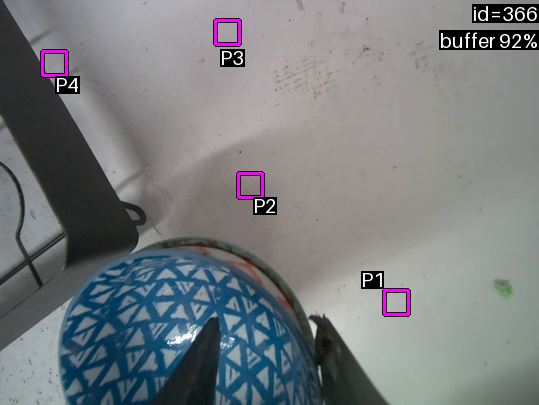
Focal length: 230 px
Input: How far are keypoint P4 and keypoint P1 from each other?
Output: 30.4 centimeters
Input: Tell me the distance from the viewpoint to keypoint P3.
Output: 16.9 centimeters
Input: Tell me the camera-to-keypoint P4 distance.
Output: 17.4 centimeters
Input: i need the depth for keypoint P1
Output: 15.9 centimeters
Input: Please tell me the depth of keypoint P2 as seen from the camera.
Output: 16.5 centimeters
